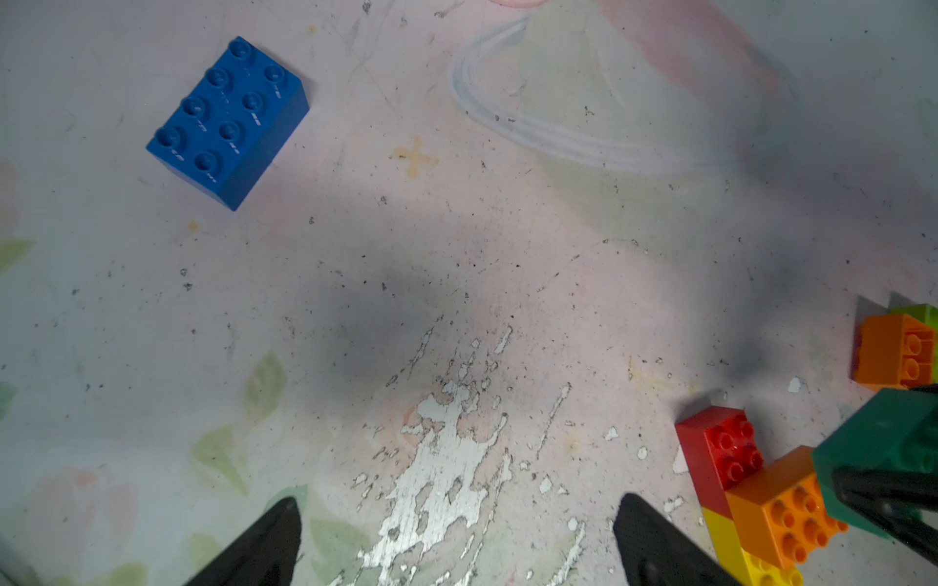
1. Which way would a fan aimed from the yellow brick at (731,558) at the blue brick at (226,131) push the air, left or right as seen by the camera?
left
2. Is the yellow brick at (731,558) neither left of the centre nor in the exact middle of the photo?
yes
